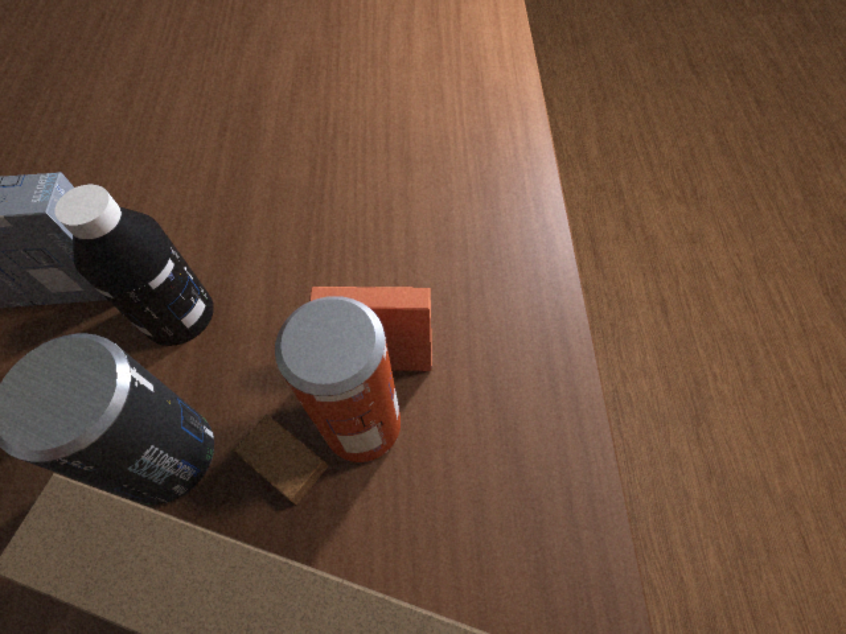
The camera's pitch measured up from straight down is 29 deg.
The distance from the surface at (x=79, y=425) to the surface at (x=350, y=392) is 12.7cm.
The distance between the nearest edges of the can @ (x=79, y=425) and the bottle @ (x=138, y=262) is 5.1cm.
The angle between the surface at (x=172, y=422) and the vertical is 0 deg.
